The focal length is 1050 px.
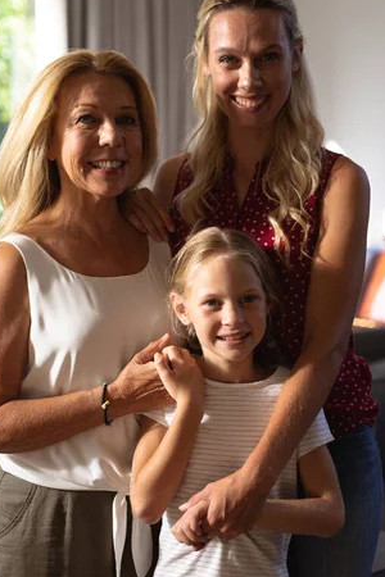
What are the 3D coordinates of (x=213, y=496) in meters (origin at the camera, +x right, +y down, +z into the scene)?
(0.03, 0.29, 1.44)

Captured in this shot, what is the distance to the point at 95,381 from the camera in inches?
60.9

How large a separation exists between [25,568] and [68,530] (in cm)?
9

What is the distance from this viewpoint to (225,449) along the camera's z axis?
153cm

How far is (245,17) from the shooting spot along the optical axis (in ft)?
5.26

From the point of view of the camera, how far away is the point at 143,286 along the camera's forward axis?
1.62 meters

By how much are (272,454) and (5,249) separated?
491 mm

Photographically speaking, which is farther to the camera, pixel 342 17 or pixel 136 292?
pixel 342 17

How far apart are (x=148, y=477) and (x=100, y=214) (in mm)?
427

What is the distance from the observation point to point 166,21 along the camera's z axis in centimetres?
628

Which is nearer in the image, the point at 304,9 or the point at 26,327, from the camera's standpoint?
the point at 26,327

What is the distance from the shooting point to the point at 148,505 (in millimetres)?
1495

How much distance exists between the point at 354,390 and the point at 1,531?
59 cm

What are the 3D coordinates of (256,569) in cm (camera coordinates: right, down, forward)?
(9, 41, 152)

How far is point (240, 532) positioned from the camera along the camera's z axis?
1.44 meters

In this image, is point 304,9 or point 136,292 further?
point 304,9

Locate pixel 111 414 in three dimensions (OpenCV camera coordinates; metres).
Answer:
(-0.12, 0.18, 1.51)

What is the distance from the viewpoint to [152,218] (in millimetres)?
1679

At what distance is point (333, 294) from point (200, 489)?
0.35 metres

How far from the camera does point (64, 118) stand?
1.60 m
